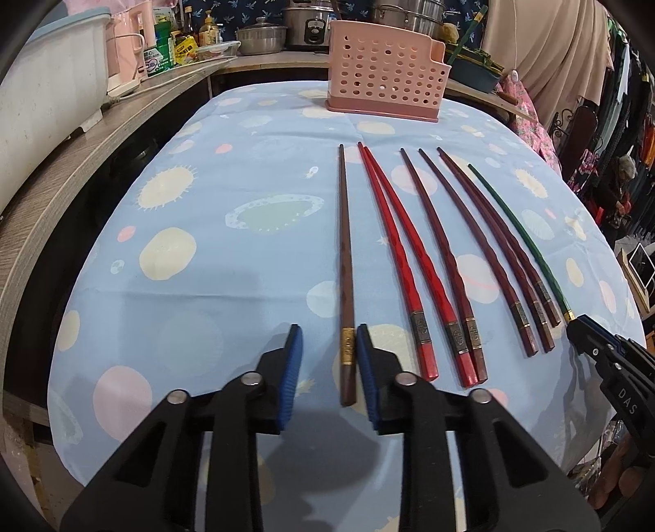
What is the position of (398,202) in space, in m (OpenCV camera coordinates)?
(0.056, -0.050, 0.193)

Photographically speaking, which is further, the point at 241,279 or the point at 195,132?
the point at 195,132

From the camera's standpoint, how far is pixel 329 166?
0.732ft

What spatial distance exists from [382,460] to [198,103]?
2.320 ft

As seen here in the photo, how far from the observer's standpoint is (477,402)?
0.060m

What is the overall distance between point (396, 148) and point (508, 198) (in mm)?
142

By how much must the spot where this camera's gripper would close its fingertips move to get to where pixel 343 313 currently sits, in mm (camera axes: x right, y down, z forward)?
(8, -8, 6)

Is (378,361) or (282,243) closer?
(378,361)

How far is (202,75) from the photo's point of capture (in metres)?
0.331

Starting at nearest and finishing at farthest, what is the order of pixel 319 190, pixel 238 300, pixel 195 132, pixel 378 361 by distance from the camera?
pixel 378 361, pixel 238 300, pixel 319 190, pixel 195 132

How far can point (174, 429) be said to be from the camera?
4.8cm

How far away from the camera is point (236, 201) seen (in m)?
0.188

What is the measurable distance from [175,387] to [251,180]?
0.568 ft

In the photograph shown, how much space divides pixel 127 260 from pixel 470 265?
0.259 metres

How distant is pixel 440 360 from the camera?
0.122 metres

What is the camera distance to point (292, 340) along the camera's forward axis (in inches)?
4.16

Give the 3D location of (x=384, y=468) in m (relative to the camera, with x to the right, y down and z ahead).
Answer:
(0.027, 0.096, 0.088)

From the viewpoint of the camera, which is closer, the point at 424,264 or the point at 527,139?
the point at 424,264

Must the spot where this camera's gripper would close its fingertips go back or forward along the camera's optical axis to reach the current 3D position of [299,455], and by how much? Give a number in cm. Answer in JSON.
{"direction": "back", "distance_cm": 3.9}

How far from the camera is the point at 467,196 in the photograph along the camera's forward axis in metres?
0.215

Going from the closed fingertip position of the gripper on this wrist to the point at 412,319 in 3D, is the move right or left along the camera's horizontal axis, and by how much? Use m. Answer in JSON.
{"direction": "right", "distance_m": 0.048}

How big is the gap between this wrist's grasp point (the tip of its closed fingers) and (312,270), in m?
0.040

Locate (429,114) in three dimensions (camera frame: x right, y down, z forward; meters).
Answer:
(0.165, -0.245, 0.332)

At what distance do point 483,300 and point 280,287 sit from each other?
134mm

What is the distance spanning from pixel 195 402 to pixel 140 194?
0.225 metres

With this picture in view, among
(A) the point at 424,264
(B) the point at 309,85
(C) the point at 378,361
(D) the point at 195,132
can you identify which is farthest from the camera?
(B) the point at 309,85

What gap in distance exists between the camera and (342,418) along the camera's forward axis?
0.341ft
